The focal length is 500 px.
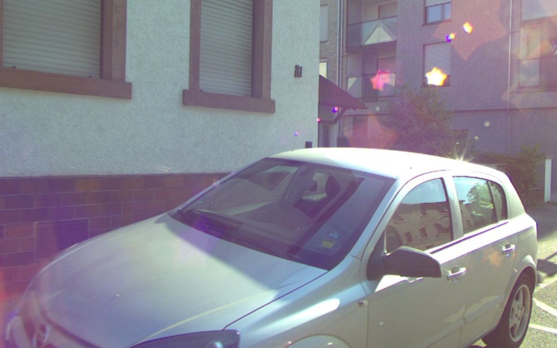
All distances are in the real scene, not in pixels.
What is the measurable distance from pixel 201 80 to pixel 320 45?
85.2 inches

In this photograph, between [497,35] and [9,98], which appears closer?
[9,98]

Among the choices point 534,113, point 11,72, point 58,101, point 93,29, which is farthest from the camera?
point 534,113

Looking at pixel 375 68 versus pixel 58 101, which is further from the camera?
pixel 375 68

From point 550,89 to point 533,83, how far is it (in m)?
0.69

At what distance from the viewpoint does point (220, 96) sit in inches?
227

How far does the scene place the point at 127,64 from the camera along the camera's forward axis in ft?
16.3

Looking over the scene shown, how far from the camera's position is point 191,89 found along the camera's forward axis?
549cm

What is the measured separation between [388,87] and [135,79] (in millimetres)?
21797

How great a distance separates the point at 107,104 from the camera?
4.82 metres

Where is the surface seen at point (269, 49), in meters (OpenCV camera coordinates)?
(-0.13, -1.56, 6.41)

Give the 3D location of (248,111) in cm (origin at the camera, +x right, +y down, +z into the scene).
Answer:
(-39, -77, 622)

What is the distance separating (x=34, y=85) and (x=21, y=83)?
4.6 inches

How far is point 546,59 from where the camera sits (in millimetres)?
20475

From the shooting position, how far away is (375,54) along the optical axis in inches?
1104

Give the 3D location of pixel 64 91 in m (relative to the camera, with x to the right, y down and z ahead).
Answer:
(-2.01, -0.74, 4.51)

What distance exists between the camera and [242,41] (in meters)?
6.29

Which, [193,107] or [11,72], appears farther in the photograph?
[193,107]

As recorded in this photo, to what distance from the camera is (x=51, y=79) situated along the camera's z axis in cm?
433

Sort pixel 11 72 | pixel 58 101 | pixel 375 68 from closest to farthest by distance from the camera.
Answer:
pixel 11 72
pixel 58 101
pixel 375 68

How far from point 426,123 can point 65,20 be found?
499 inches

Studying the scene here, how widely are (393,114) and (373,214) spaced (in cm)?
1232

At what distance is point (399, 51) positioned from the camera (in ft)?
81.6
